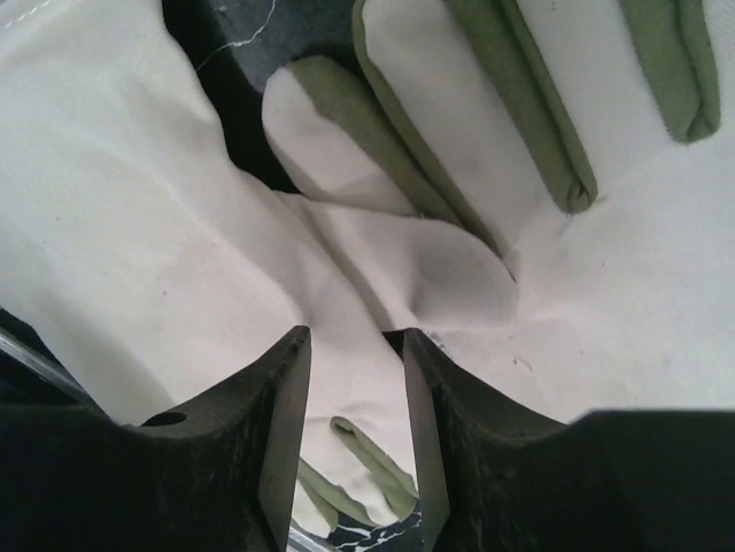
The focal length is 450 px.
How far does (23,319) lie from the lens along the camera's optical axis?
17.6 centimetres

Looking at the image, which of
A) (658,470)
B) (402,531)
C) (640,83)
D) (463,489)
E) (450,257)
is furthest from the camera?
(402,531)

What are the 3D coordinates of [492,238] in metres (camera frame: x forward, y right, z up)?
(0.146, 0.043, 0.013)

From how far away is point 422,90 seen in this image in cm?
12.1

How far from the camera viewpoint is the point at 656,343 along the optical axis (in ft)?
0.523

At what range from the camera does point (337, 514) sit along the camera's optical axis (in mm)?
233

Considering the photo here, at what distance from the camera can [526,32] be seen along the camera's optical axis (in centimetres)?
10.9

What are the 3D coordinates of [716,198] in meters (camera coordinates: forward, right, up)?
(0.125, 0.100, 0.023)

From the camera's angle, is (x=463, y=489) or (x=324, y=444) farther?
(x=324, y=444)

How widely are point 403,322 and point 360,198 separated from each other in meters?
0.046

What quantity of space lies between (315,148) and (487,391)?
84 mm

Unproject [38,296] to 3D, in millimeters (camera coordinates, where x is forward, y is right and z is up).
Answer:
(167, -120, -6)

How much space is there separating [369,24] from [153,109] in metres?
0.064

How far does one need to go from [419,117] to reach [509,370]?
10.4cm

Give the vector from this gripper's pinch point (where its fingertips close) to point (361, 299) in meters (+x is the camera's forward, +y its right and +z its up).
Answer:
(0.004, 0.002, 0.012)

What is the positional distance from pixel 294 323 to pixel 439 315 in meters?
0.050

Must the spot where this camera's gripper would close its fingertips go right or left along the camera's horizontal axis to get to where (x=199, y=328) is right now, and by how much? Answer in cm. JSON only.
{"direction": "left", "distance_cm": 5.8}

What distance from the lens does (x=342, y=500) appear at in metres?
0.222

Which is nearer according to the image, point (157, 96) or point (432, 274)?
point (157, 96)

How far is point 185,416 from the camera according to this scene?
0.074 m

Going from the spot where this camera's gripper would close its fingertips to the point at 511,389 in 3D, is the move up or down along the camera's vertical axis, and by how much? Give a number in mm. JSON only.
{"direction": "down", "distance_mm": 25}

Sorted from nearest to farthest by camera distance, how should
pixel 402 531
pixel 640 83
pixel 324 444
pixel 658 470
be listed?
pixel 658 470 < pixel 640 83 < pixel 324 444 < pixel 402 531

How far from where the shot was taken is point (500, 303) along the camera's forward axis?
152 mm

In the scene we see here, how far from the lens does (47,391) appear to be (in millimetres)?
207

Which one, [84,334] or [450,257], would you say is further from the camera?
[84,334]

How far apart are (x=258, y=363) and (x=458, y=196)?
0.078 metres

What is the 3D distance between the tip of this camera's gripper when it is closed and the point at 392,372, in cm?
2.7
